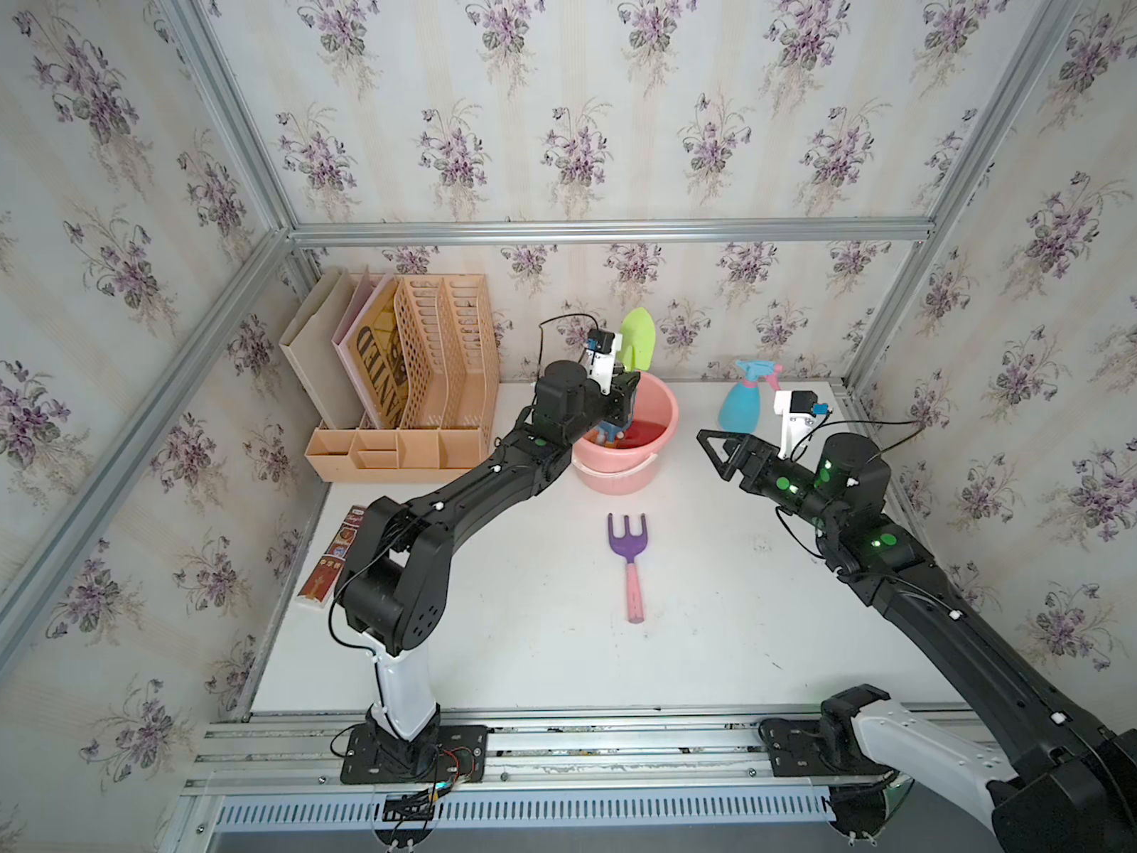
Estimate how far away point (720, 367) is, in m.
1.257
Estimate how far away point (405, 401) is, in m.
1.072
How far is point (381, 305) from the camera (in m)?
0.979
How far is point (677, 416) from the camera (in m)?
0.932
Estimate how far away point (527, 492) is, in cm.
64.4
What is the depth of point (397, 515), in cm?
51.1
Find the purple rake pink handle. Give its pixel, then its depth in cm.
(630, 544), 95.4 cm
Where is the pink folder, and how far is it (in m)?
(368, 293), 0.950 m
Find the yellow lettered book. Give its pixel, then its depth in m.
(371, 348), 0.949 m
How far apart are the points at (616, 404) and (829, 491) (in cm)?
31.7
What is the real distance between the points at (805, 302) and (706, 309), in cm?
21.2
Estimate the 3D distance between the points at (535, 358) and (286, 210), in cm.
55.8
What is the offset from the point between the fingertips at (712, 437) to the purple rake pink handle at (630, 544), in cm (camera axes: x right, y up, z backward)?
-9.8, -19.9, -22.0
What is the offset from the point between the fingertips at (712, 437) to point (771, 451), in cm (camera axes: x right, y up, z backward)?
4.8, -1.6, 10.0
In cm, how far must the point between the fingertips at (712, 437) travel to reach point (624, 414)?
13.2
